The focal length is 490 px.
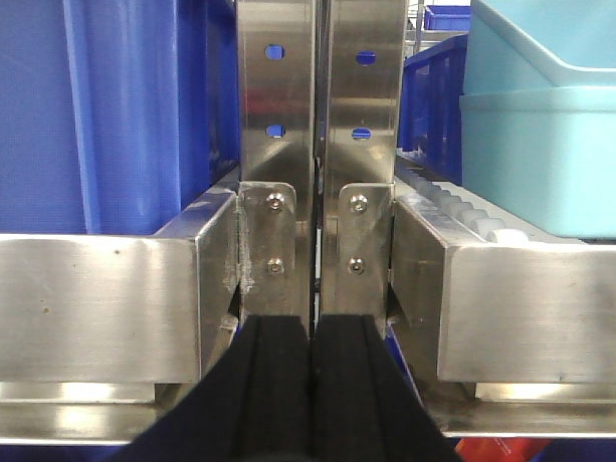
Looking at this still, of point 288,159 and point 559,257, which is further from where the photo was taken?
point 288,159

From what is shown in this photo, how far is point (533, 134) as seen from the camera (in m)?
0.37

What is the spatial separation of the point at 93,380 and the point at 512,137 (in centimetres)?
34.2

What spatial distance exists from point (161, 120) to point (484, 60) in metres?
0.32

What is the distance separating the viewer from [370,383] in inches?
3.43

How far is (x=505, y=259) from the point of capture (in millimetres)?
229

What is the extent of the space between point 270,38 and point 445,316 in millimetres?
187

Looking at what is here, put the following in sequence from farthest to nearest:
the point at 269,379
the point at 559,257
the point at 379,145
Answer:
the point at 379,145 > the point at 559,257 > the point at 269,379

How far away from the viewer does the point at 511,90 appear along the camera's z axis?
0.40 m

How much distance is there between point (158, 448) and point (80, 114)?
0.21 metres

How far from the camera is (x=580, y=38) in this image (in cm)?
52.3

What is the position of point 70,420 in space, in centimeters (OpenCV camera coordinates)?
(-12.1, 9.6, 25.9)

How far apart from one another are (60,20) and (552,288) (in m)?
0.26

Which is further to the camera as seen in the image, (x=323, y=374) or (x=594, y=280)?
(x=594, y=280)

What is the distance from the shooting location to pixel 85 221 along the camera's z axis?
25.9 centimetres

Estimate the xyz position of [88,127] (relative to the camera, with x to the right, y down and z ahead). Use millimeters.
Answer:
(-111, -53, 249)

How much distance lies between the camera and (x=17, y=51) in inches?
9.32

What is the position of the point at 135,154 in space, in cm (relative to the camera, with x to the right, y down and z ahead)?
(-9.3, -4.2, 26.7)

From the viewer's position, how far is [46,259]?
216mm

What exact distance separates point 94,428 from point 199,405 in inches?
8.31

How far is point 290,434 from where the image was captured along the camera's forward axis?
0.08m

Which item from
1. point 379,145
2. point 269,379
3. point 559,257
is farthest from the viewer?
point 379,145

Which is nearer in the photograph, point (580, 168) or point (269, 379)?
point (269, 379)
